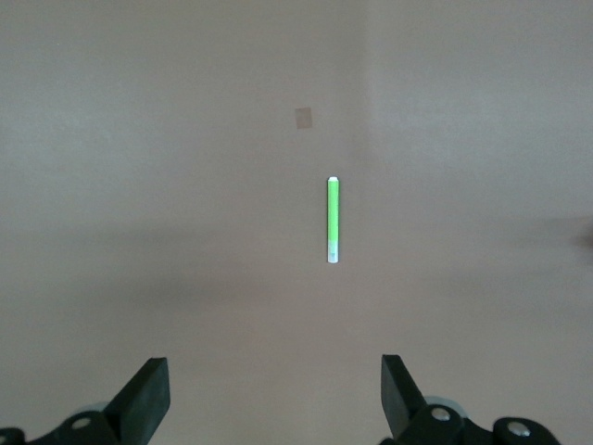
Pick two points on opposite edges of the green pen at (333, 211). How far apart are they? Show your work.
True size: about 13.4 cm
Opposite edges: (333, 176), (333, 262)
Apparent size = 262 - 176 = 86 px
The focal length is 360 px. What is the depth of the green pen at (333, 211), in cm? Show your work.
Distance = focal length * true size / apparent size = 360 * 13.4 / 86 = 56.1 cm
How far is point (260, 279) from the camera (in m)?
0.571
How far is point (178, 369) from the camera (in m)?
0.592
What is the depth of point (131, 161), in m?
0.541
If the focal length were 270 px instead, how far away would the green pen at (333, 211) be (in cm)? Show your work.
Distance = focal length * true size / apparent size = 270 * 13.4 / 86 = 42.1 cm
